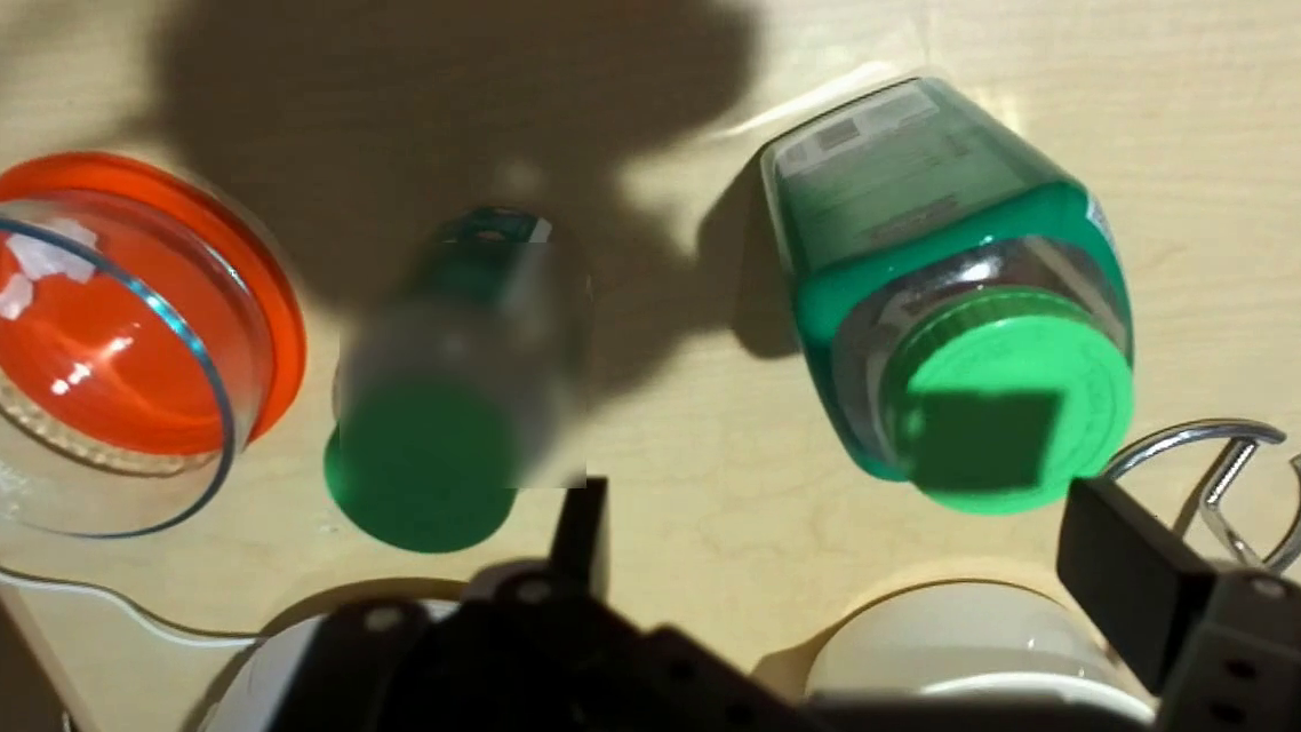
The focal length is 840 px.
**Edge to edge, how wide is the small bottle near (x=962, y=312) in centimetres?**
8.5 cm

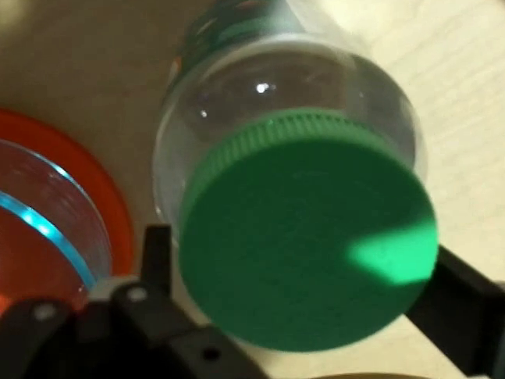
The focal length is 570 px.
**Edge to edge, how wide is the green cap near (x=308, y=237) in centimetres?**
5.8 cm

